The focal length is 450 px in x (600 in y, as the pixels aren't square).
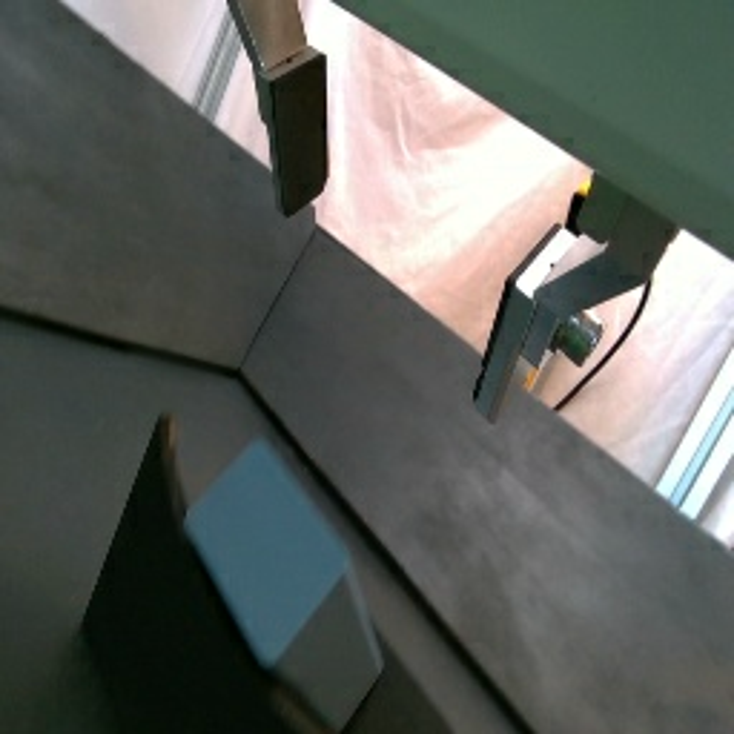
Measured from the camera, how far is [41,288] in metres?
0.32

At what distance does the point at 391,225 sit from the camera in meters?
0.67

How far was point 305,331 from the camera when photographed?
1.628ft

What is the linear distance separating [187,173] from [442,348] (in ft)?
0.96

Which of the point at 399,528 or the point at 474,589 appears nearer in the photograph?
the point at 474,589

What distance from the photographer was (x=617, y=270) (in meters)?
0.09

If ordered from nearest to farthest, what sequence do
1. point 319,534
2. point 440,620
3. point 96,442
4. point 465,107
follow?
point 319,534
point 96,442
point 440,620
point 465,107

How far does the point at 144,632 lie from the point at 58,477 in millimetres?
109

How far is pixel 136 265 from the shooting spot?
1.262ft

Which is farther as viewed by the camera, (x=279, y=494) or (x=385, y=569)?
(x=385, y=569)

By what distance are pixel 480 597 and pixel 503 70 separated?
0.32 meters

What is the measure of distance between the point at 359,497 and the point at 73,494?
0.710 feet

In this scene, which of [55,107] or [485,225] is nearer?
[55,107]

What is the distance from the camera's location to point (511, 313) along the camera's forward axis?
0.11 metres

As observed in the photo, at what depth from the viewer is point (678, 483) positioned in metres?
0.42

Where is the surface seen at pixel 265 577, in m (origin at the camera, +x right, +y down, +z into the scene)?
(-0.028, 0.046, 0.133)

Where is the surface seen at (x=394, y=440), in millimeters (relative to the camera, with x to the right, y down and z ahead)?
(33, 48, 414)

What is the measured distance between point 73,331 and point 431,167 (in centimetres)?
49.7

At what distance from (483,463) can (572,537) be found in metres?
0.08

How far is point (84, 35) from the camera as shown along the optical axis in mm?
375

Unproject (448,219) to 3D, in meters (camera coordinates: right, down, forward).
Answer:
(0.125, -0.157, 0.621)

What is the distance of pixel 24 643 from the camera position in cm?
16.1

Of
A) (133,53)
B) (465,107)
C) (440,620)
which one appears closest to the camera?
(440,620)
